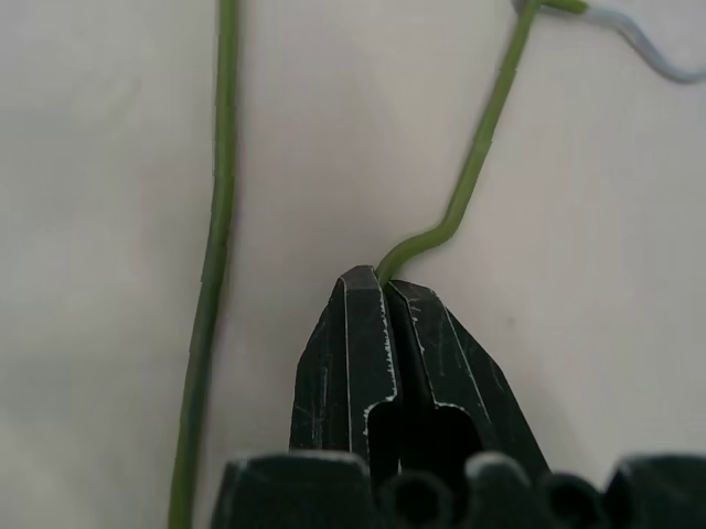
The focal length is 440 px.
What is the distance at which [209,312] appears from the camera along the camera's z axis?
10.0 cm

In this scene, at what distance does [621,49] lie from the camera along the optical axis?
15.1cm

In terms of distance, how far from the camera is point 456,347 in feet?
0.219

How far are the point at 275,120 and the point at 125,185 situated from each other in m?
0.039

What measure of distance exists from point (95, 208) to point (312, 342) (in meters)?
0.063

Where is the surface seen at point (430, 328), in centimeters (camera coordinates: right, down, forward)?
(1.3, 1.0, 6.9)

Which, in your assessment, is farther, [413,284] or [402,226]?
[402,226]

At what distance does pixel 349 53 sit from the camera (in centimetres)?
12.0

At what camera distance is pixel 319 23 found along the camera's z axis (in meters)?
0.117

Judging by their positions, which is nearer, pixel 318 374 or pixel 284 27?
pixel 318 374

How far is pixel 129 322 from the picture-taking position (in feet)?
0.315

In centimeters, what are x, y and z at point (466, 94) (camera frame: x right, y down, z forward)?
(3.5, -5.0, 12.7)

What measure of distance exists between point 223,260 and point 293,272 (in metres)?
0.017

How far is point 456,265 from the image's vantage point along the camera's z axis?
119 mm

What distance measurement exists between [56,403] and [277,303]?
5.1 cm

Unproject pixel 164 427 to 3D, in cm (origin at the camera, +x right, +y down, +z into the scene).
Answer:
(-4.0, 3.6, 9.5)

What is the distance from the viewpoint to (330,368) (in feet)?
0.208

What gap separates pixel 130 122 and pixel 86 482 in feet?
0.263

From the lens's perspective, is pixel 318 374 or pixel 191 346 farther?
pixel 191 346

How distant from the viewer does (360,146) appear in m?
0.117
